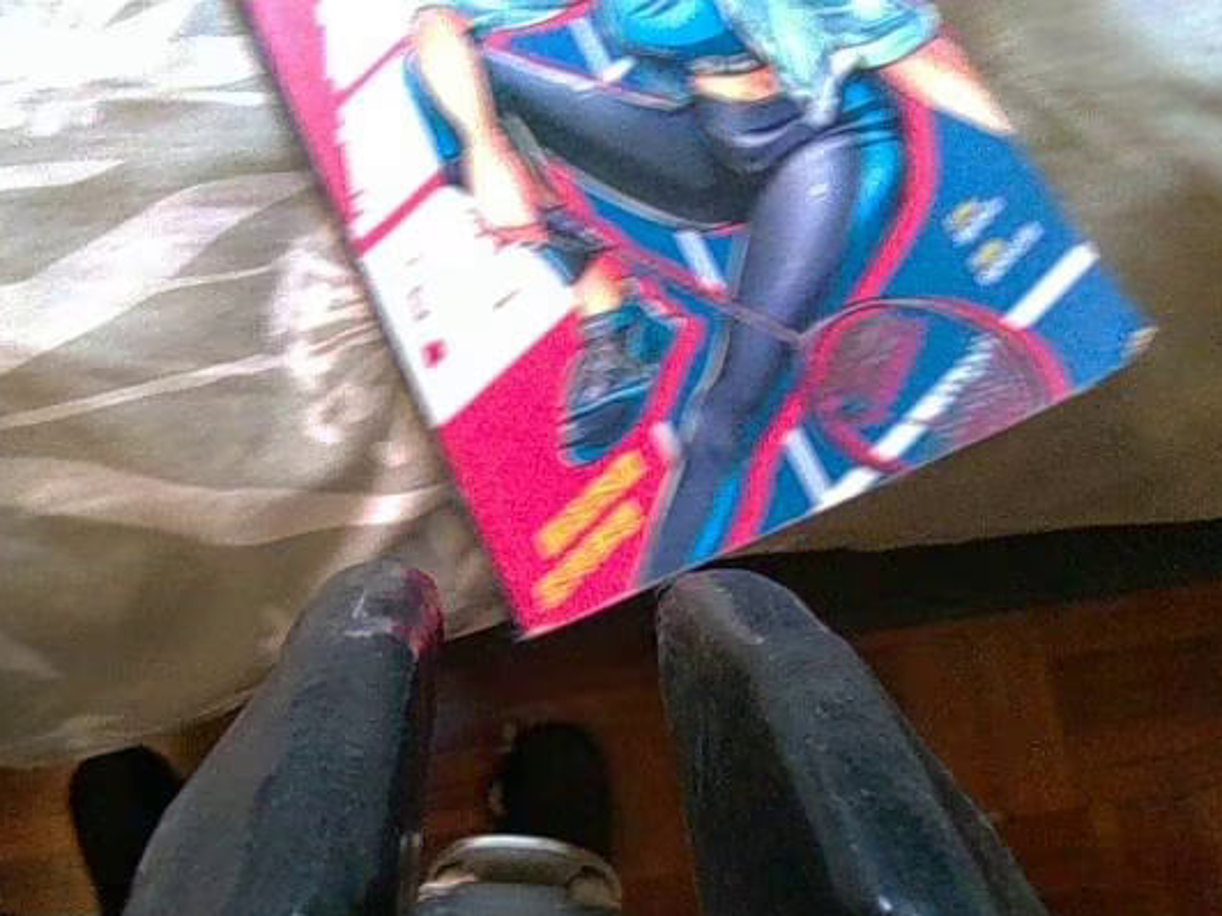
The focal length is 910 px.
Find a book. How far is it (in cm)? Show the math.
Pixel: (712, 263)
Opposite edges: (385, 323), (967, 63)
Size in the image = √((967 - 385)² + (323 - 63)²) = 637 px
True size ≈ 13.8 cm
Distance = focal length · true size / size in the image = 910 · 13.8 / 637 = 19.7 cm
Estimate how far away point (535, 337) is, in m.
0.202
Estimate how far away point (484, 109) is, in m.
0.203
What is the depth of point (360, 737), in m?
0.065
